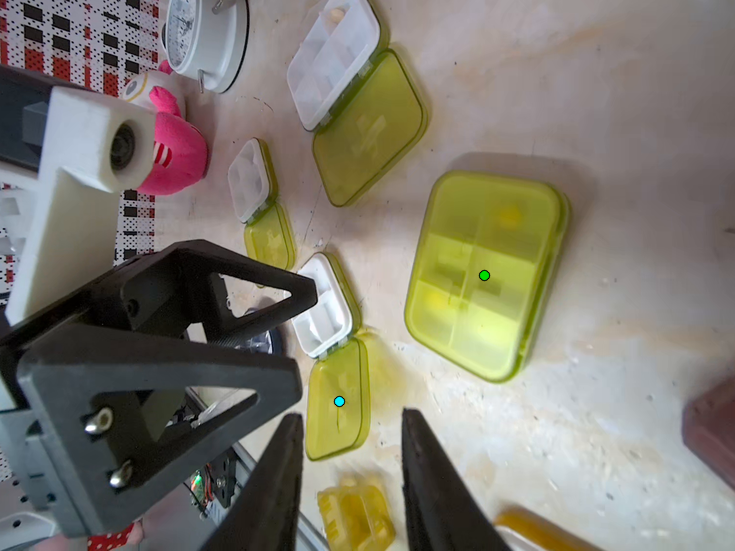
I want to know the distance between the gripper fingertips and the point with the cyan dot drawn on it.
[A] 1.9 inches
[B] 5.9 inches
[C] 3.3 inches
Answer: [B] 5.9 inches
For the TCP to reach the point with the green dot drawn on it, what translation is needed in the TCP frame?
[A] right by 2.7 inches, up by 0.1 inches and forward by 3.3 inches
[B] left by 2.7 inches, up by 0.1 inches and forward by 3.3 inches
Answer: [A] right by 2.7 inches, up by 0.1 inches and forward by 3.3 inches
